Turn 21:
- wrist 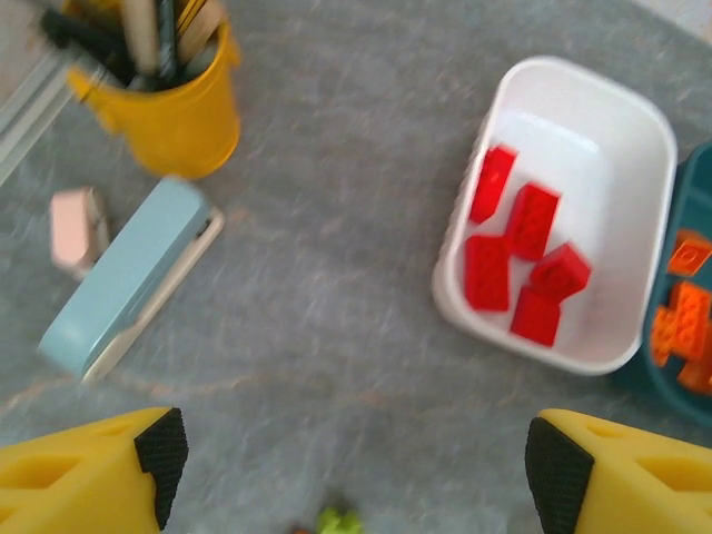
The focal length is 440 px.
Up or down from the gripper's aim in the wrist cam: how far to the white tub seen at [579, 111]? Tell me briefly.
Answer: Target offset 2.7 centimeters up.
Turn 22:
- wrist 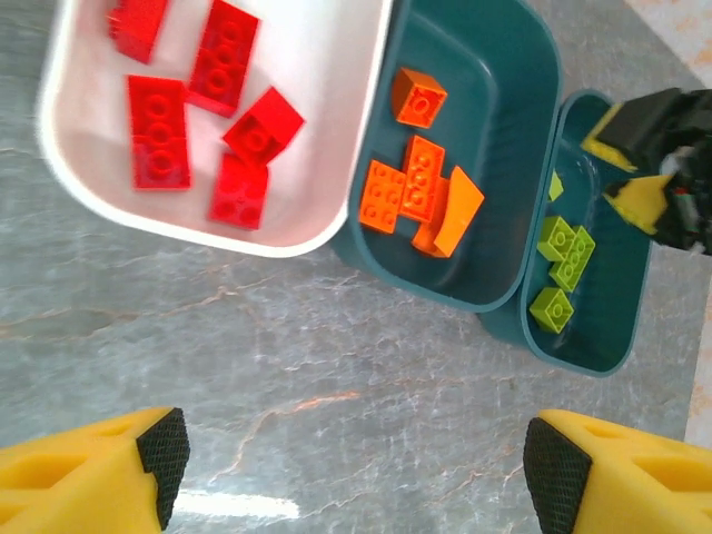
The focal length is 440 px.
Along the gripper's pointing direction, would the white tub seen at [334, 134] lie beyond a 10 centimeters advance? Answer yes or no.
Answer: Yes.
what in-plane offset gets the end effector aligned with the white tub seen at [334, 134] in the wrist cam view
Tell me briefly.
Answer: The move is 1.6 centimeters left and 2.4 centimeters up.
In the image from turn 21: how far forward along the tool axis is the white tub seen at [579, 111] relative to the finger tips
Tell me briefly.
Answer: About 35.9 centimeters, forward only.
